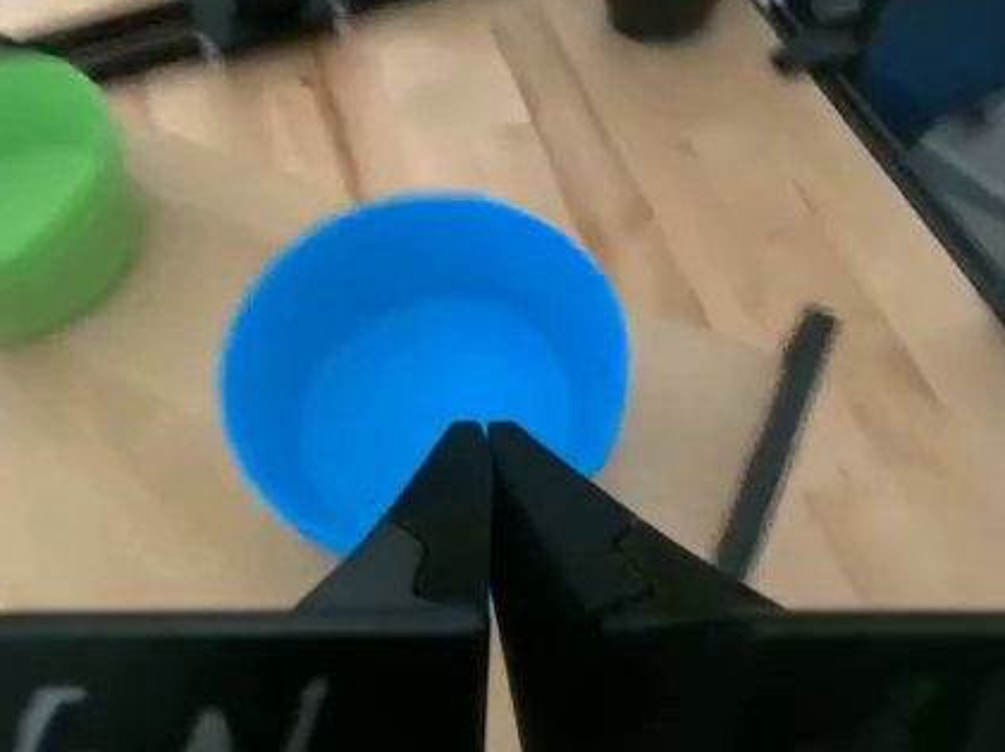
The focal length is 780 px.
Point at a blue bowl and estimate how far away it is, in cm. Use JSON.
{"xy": [430, 318], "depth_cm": 27.1}
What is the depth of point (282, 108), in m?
0.588
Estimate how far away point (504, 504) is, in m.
0.084
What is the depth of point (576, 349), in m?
0.240
